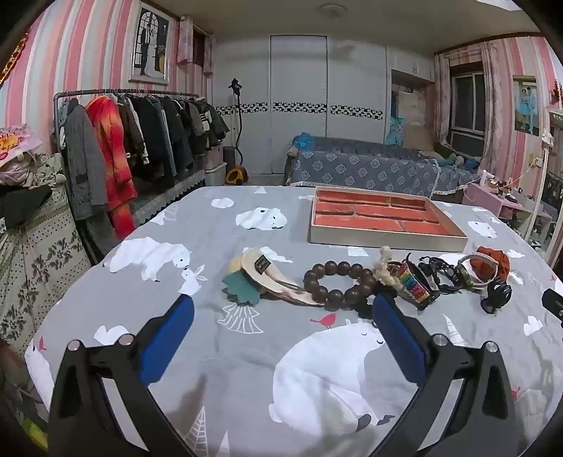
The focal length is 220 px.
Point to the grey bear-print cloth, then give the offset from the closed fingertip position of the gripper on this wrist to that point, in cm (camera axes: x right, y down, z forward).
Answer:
(218,355), offset (-6.5, 9.3, 5.9)

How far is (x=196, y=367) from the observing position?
173 mm

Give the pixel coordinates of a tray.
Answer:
(385, 242)

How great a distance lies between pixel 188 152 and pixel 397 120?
11.068 feet

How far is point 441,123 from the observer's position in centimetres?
249.0

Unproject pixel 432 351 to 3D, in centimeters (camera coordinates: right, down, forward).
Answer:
(5.4, 4.3, 5.4)

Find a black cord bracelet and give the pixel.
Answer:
(438, 272)

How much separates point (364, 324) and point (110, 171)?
4.470 feet

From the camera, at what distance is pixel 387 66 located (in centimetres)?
256.8

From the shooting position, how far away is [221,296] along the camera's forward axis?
26.6 cm

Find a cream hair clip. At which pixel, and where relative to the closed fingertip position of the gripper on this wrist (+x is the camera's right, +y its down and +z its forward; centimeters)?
(262, 272), offset (-2.5, 1.8, 13.8)

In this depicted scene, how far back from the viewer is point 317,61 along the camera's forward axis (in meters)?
2.732

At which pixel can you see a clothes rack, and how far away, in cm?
(140, 140), 111.7 cm

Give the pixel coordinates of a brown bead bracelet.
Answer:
(337,287)

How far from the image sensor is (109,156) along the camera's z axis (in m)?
0.884

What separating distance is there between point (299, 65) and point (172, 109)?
243.9cm

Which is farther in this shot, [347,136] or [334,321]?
[347,136]

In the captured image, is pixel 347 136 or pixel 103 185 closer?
pixel 103 185

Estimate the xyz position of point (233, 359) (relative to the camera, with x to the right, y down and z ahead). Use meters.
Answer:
(-0.049, 0.129, 0.187)

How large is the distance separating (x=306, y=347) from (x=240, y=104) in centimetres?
383.1

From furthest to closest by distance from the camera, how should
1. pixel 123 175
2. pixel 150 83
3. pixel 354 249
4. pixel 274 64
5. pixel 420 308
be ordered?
pixel 274 64
pixel 150 83
pixel 123 175
pixel 354 249
pixel 420 308

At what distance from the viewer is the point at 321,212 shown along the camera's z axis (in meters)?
0.500

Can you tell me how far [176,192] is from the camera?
1993 mm
